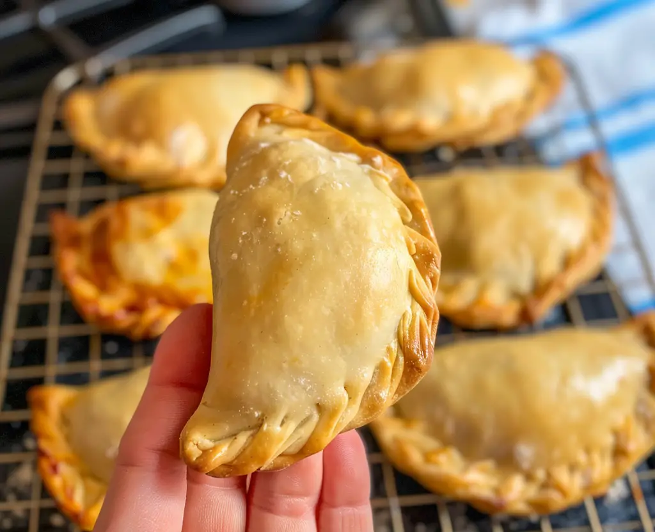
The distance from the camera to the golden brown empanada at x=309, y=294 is 29.6 cm.
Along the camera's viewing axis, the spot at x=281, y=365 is 29.4 cm out.
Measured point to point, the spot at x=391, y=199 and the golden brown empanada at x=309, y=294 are 4.8 cm apart.
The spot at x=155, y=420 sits 32.3 cm from the camera.
